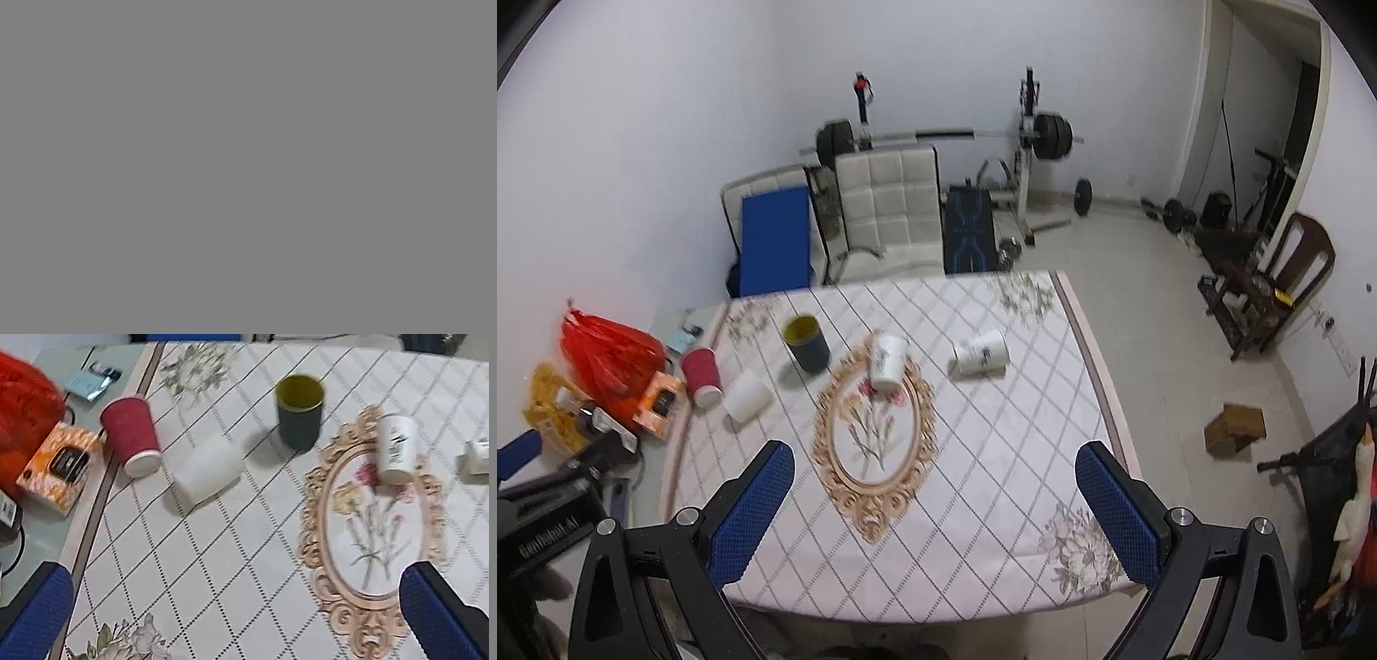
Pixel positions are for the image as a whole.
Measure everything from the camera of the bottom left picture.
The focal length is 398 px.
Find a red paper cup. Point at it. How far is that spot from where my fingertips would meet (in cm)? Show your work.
Where the fingertips would meet: at (234, 550), depth ~ 13.1 cm
Red paper cup: at (133, 435), depth ~ 58.2 cm
Ahead = object depth - fingertip depth = 58.2 - 13.1 = 45.1 cm
Right of the fingertips ~ -15.1 cm
Down from the fingertips ~ -5.2 cm
Distance = sqrt(ahead**2 + right**2 + down**2) = sqrt(45.1**2 + (-15.1)**2 + (-5.2)**2) = 47.8 cm
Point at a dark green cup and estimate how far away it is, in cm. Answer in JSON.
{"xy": [299, 412], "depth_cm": 53.5}
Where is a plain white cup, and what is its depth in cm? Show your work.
Location: (208, 467)
Edge pixels: (183, 496), (234, 445)
Apparent span = sqrt((234 - 183)**2 + (496 - 445)**2) = 72 px
Actual span ~ 10.2 cm
Distance = focal length * actual span / apparent span = 398 * 10.2 / 72 = 56.4 cm
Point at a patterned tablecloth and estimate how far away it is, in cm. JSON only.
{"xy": [232, 577], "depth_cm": 50.5}
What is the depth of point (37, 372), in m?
0.66
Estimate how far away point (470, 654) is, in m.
0.07
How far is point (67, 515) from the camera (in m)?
0.59
